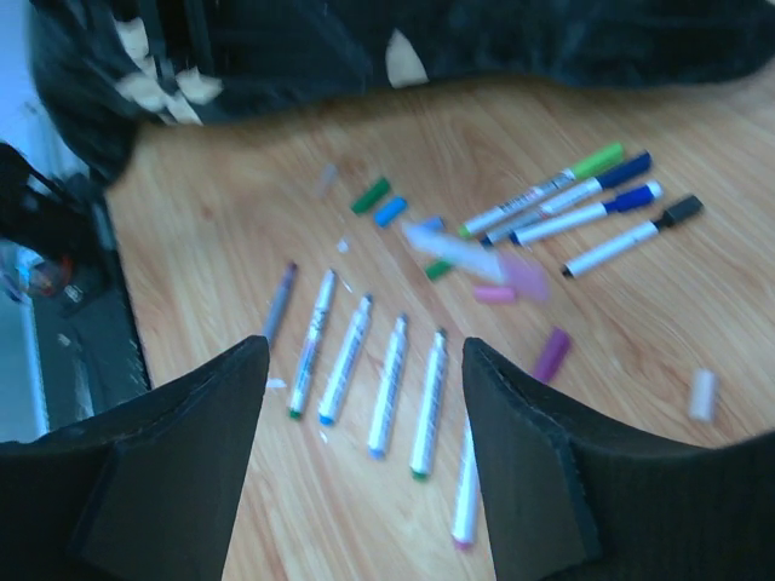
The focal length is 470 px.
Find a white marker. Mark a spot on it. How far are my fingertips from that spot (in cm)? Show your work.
Where the fingertips would meet: at (363, 349), depth: about 14.9 cm
White marker: at (340, 378), depth: about 37.5 cm
Forward = object depth - fingertip depth = 37.5 - 14.9 = 22.6 cm
Right of the fingertips: about -2.8 cm
Down from the fingertips: about 5.3 cm
Distance = sqrt(forward^2 + right^2 + down^2) = sqrt(22.6^2 + (-2.8)^2 + 5.3^2) = 23.4 cm
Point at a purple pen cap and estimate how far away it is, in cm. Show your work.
Location: (526, 277)
Edges: (517, 292), (529, 259)
Size in pixels = sqrt((529 - 517)^2 + (292 - 259)^2) = 35 px
Real size: about 2.8 cm
Depth = focal length * real size / size in pixels = 470 * 2.8 / 35 = 37.6 cm
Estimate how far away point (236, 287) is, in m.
0.45
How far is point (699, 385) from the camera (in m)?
0.29
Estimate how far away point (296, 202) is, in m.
0.47
